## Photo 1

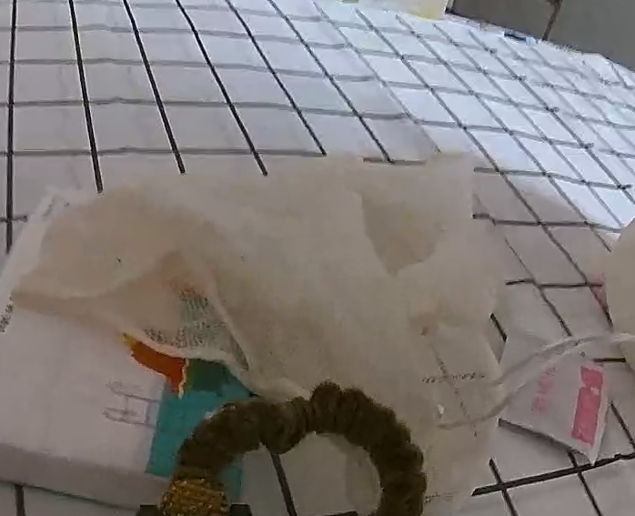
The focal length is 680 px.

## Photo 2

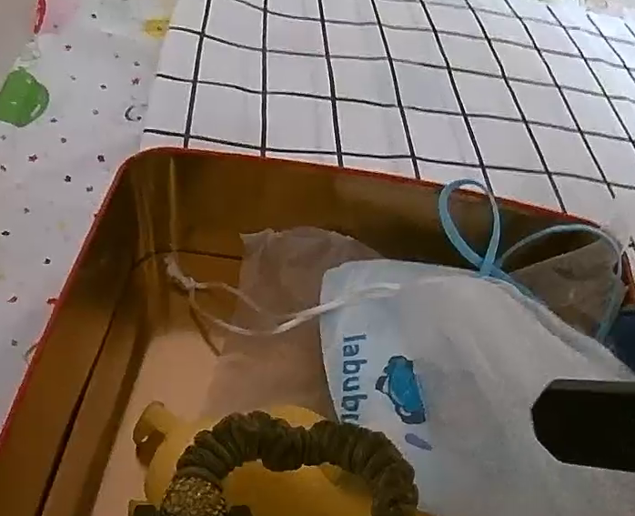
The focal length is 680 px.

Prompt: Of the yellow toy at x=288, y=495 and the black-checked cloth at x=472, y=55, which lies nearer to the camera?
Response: the yellow toy

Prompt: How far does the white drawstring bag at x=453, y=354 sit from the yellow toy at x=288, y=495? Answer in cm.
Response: 7.5 centimeters

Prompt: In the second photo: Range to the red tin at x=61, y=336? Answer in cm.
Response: 19.2 centimeters

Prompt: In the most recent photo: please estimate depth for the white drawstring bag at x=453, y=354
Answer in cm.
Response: 20.4 centimeters

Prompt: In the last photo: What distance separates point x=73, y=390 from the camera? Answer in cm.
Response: 21.0 centimeters

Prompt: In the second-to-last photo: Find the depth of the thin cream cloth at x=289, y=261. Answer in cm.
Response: 20.1 centimeters

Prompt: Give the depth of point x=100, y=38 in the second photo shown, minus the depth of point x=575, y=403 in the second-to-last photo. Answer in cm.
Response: 16.0 centimeters

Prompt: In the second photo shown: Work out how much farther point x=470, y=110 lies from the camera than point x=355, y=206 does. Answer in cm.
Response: 14.8 centimeters

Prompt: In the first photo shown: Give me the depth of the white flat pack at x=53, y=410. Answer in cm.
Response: 16.9 centimeters

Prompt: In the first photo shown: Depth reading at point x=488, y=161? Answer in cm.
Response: 40.9 centimeters

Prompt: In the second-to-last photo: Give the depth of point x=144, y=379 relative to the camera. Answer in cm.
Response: 18.5 centimeters

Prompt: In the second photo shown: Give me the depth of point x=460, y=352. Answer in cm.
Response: 20.4 centimeters

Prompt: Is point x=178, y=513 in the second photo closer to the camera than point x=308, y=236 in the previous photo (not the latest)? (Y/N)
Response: Y

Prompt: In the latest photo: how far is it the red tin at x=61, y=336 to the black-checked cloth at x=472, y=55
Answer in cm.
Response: 35.3 centimeters

